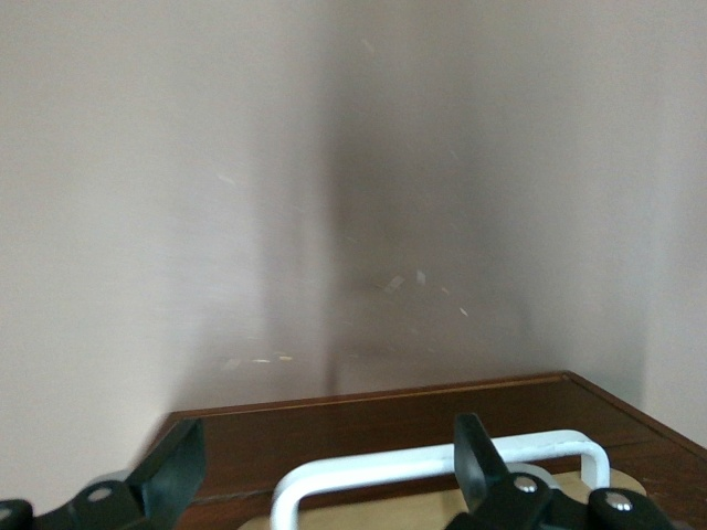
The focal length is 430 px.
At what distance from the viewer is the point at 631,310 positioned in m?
0.383

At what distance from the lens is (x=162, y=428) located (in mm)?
324

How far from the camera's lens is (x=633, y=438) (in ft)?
0.907

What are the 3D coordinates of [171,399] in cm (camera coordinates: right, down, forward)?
(-14.3, 10.0, 32.9)

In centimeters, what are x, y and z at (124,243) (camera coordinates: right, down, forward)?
(-16.9, -1.9, 30.8)

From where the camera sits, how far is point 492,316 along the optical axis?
1.188ft

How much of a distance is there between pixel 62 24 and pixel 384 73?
0.724 feet

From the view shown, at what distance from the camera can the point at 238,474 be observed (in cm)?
25.7

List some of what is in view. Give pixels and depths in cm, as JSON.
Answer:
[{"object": "white loop handle", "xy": [431, 469], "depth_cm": 20.6}, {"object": "drawer", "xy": [365, 425], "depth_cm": 30.9}]

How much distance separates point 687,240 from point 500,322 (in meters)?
0.189

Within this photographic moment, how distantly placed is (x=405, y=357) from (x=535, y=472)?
145 mm

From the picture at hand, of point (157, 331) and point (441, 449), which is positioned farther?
point (157, 331)

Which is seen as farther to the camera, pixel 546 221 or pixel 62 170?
pixel 546 221

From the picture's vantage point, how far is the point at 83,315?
0.311 metres

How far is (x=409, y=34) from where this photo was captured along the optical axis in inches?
12.55

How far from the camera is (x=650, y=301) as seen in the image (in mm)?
384

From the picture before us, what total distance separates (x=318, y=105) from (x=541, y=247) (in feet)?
0.708

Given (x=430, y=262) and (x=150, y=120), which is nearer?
(x=150, y=120)
